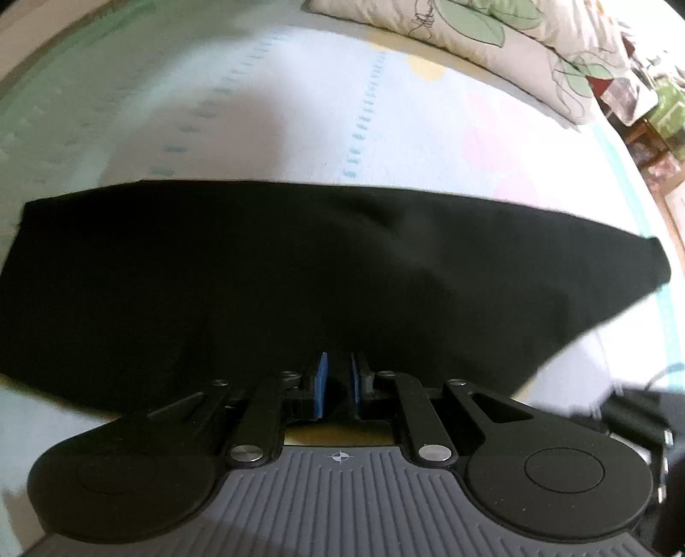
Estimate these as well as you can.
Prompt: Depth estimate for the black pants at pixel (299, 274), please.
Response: 19.0 cm

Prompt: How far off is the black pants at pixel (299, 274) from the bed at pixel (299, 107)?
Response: 18.2 cm

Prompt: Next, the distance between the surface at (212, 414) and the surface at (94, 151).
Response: 26.6 cm

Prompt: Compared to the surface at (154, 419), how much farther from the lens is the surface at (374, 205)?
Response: 16.2 cm

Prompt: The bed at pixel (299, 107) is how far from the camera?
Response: 27.0 cm

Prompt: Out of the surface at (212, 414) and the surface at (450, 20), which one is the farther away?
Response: the surface at (450, 20)

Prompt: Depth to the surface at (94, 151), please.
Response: 19.9 cm

